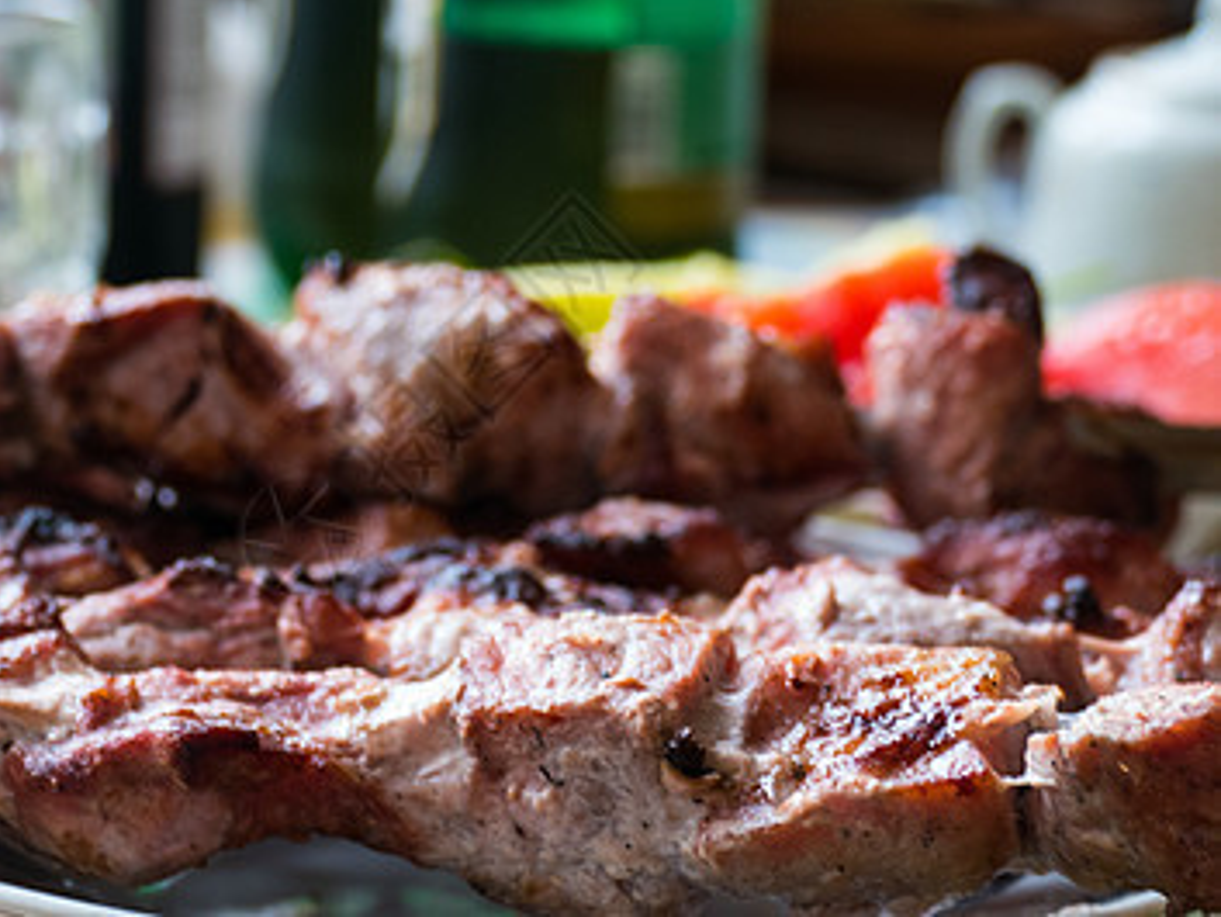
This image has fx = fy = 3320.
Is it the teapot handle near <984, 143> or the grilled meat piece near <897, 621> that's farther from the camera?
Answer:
teapot handle
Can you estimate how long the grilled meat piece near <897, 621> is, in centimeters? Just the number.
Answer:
5.6
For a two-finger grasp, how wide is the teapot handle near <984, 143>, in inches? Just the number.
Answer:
1.3
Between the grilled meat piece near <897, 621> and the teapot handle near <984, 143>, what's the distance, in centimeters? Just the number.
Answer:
68.4
